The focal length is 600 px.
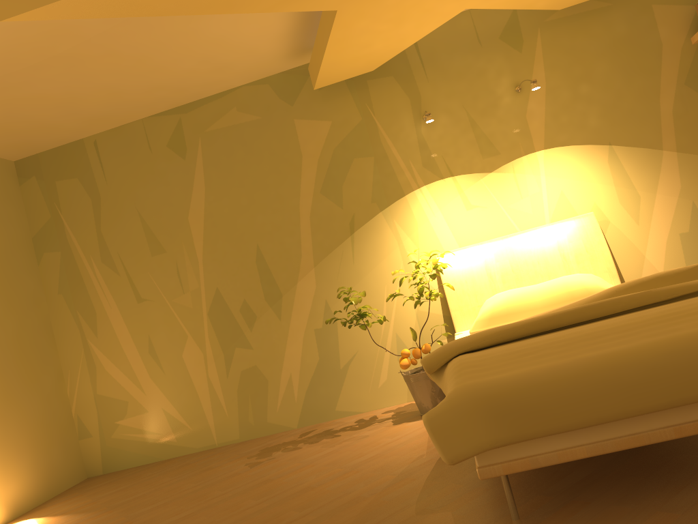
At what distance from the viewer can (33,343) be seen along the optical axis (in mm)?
4198

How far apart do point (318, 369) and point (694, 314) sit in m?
2.62

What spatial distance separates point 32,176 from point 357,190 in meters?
2.45

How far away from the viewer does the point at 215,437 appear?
13.8 ft

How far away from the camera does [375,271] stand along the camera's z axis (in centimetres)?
406

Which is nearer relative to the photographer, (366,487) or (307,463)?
(366,487)

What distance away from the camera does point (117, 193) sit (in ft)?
14.4

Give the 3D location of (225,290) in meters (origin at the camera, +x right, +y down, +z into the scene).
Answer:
(-0.86, 0.20, 4.23)

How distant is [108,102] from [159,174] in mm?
599

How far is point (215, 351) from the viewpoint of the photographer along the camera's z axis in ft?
13.9

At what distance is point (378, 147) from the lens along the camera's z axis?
4.07m

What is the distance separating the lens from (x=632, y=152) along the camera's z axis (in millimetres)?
3807

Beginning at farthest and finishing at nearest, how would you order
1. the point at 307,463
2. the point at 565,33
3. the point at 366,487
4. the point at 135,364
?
1. the point at 135,364
2. the point at 565,33
3. the point at 307,463
4. the point at 366,487

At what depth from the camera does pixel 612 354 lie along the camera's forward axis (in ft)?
5.36

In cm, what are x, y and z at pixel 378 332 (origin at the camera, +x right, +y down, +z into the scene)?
(20, 47, 405)

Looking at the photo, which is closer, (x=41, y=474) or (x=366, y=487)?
(x=366, y=487)

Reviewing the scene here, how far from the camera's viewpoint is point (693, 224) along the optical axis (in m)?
3.74

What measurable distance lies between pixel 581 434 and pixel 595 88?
2.88 m

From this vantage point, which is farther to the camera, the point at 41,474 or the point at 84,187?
the point at 84,187

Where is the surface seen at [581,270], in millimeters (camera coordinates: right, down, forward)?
(1409, 52, 3669)

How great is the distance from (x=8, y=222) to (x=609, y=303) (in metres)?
3.96

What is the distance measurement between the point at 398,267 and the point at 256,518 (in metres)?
2.01

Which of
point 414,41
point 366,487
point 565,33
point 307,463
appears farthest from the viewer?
point 565,33
